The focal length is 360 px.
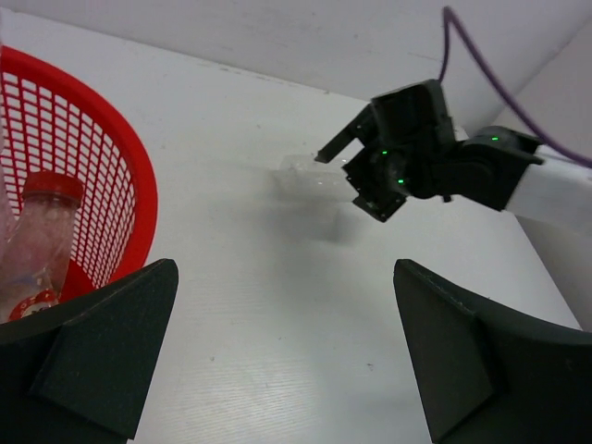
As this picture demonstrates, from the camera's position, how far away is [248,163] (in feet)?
1.88

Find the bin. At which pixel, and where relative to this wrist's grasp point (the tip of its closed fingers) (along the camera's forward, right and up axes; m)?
[111,158], offset (0.111, -0.130, 0.066)

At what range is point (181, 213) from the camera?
0.48 m

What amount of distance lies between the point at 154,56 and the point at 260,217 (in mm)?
361

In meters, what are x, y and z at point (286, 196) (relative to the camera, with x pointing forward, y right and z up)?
(0.567, -0.019, 0.047)

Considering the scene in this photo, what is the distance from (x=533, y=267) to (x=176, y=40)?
820 millimetres

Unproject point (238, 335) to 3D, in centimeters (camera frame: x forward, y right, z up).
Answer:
(41.9, -7.0, -12.6)

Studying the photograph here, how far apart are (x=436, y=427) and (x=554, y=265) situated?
860 millimetres

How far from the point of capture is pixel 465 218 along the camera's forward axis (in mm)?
725

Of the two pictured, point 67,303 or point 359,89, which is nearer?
point 67,303

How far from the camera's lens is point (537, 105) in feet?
2.83

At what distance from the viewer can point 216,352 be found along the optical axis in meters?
0.40

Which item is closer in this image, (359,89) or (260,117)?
(260,117)

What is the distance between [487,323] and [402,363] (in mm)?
447

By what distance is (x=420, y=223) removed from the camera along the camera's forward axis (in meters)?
0.66

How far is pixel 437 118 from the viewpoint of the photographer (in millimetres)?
333

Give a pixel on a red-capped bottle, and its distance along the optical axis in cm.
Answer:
(46, 237), 26.0 cm

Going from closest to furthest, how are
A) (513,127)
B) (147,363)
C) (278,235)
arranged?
(147,363) → (278,235) → (513,127)

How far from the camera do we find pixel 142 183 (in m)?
0.23
